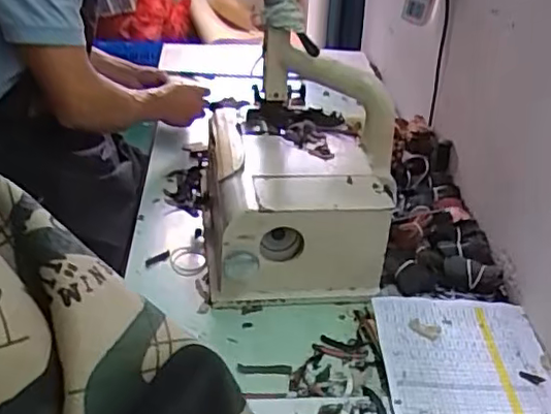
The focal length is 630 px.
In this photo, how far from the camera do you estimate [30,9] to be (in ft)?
2.724

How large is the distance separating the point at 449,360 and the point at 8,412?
60.5 centimetres

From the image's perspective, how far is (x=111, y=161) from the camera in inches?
42.56

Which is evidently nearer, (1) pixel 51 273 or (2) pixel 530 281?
(1) pixel 51 273

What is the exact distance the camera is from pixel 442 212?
0.990 m

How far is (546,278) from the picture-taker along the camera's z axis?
32.02 inches

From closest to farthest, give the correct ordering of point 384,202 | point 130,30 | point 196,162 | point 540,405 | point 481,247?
point 540,405
point 384,202
point 481,247
point 196,162
point 130,30

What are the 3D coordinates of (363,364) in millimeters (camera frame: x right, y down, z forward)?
(108, 193, 749)

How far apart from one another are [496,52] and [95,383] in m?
0.967

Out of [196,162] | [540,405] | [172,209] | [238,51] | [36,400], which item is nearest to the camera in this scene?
[36,400]

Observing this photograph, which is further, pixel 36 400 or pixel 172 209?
pixel 172 209

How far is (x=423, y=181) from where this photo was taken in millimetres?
1080

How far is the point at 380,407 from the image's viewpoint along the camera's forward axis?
0.688m

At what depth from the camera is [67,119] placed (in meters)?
0.927

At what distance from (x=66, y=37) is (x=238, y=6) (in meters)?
1.904

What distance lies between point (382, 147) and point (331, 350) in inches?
13.05

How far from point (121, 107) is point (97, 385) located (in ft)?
2.486

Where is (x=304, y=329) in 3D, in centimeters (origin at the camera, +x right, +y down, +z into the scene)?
(3.9, 16.0, 80.2)

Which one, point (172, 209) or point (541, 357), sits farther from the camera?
point (172, 209)

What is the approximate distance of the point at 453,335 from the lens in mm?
781

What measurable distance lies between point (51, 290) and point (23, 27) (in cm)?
68.4

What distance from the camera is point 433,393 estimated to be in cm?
70.3

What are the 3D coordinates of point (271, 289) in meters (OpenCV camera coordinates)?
(-0.004, 0.110, 0.829)
